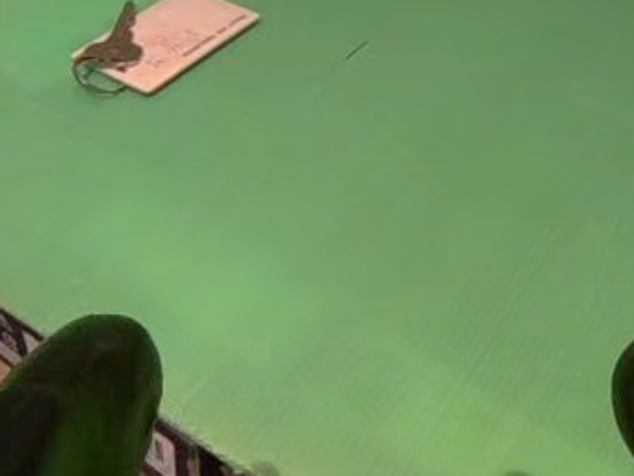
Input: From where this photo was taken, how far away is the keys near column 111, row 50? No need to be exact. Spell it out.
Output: Three hundred forty-one millimetres.
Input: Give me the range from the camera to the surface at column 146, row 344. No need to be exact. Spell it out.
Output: Ninety-eight millimetres.
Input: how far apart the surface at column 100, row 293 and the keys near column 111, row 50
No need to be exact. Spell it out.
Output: One hundred thirty-seven millimetres.
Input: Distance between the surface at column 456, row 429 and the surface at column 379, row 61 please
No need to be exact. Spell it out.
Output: One hundred eighty-seven millimetres.
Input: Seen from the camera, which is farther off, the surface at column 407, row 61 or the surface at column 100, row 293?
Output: The surface at column 407, row 61.
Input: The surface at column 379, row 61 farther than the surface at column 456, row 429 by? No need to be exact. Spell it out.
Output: One hundred twenty-five millimetres.
